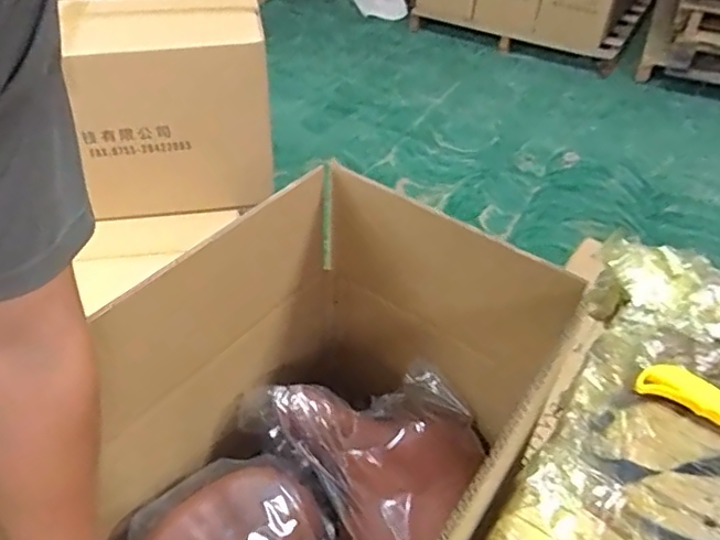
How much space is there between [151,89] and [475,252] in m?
0.919

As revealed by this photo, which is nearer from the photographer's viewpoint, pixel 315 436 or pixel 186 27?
pixel 315 436

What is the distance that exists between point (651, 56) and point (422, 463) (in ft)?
8.003

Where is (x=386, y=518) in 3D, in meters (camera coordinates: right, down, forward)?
(0.026, 0.255, 0.649)

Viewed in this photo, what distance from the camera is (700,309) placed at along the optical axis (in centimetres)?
67.1

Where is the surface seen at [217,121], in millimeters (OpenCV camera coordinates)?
(-290, -301, 1272)

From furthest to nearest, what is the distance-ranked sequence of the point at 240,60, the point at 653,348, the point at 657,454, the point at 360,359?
1. the point at 240,60
2. the point at 360,359
3. the point at 653,348
4. the point at 657,454

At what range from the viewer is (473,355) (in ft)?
2.247

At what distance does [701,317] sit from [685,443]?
14.0 cm

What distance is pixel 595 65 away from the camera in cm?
262.2

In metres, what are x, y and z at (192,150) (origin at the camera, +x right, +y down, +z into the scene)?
(-0.347, -0.247, 1.290)

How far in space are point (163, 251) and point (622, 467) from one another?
983 mm

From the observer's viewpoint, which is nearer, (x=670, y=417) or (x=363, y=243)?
(x=670, y=417)

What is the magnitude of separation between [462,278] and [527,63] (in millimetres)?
2310

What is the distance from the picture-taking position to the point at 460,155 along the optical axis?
2.266 metres

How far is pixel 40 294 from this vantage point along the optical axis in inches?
14.37

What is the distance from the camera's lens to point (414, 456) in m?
0.671

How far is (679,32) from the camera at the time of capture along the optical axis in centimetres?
255.3

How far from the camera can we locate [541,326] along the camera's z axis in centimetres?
60.2

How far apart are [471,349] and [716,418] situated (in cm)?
23.1

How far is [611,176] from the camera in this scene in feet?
7.094

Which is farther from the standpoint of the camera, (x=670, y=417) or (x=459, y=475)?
(x=459, y=475)

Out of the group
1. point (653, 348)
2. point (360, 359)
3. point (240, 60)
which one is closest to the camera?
point (653, 348)
